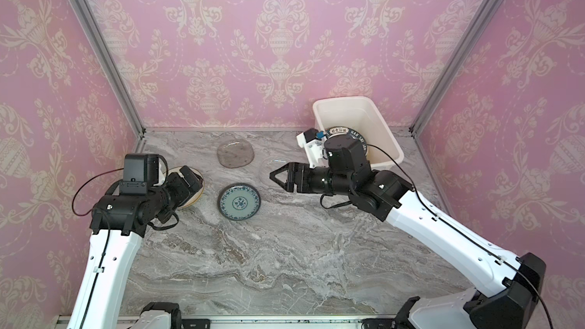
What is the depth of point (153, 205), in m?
0.520
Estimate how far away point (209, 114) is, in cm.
121.4
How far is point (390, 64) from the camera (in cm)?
103.6
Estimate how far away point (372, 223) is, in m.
0.964
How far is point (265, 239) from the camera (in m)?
0.927
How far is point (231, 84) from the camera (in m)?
1.098
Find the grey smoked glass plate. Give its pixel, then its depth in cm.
(234, 153), 115.8 cm
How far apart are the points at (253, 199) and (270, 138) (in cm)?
30.4
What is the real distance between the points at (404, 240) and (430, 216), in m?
0.515
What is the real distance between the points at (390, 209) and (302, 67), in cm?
68.9
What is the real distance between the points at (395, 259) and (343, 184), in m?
0.474
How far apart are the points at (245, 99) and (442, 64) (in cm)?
73.5
